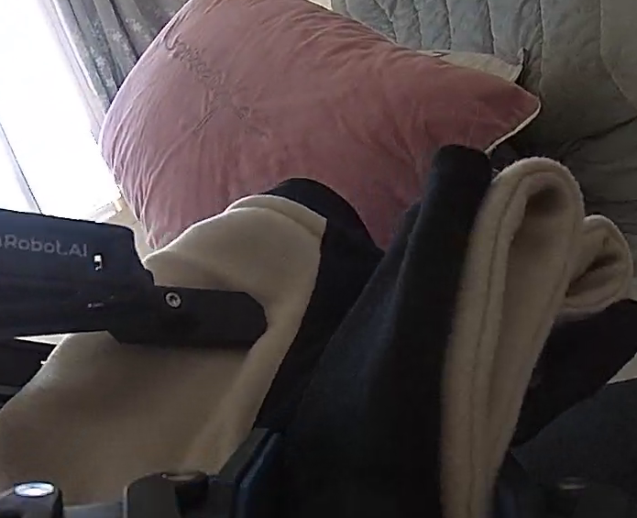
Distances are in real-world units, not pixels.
The straight-line distance between the point at (9, 170) and the point at (225, 341) is 103 inches.
From the viewpoint of this photo, the point at (271, 295) is 9 inches away.
The camera is separated from the point at (382, 67) by 26 inches.
The z-distance from the camera to the point at (63, 281) is 6 inches.
In this image, the depth of the point at (526, 75) is roughly 31 inches.
Compared with the point at (421, 77), the point at (9, 170) is farther from the lens by 74 inches.
Measured in 3D, the distance from the point at (382, 67) to the point at (526, 75) is 10 inches.
